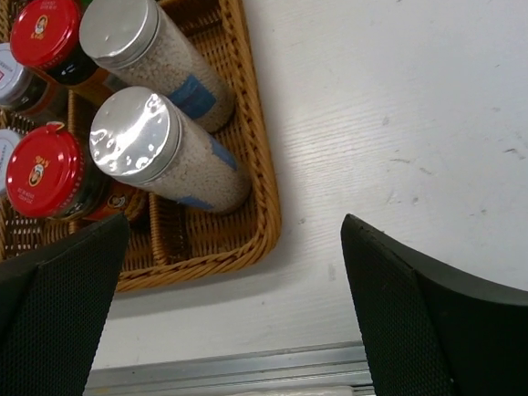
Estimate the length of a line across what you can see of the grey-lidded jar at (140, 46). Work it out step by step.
Real size ~ 15.2 cm
Edges: (94, 0), (220, 127)
Size in the image = sqrt((220 - 94)**2 + (127 - 0)**2) = 179 px
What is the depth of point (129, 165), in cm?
20.4
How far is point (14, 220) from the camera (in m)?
0.375
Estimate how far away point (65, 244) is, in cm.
10.5
